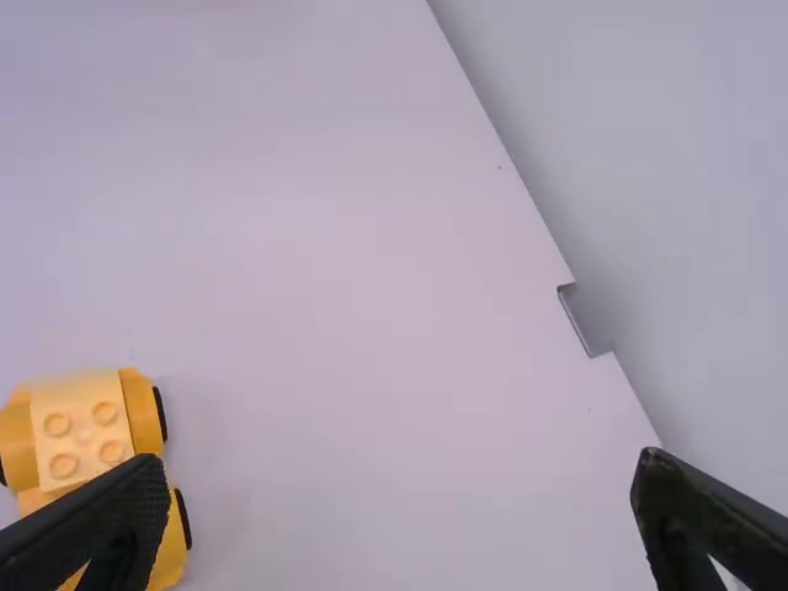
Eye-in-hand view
Prompt: If the gripper were to line up with the pale yellow block at <78, 413>, would it shift left or right? Answer in JSON.
Response: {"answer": "left"}

Prompt: What's the straight-line gap from fingertip to the black wheel at <156, 394>? (in cm) Answer in JSON.
Response: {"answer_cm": 16.8}

Prompt: What distance is the pale yellow block at <78, 413> from the camera at? (in cm) Answer in JSON.
Response: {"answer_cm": 19.0}

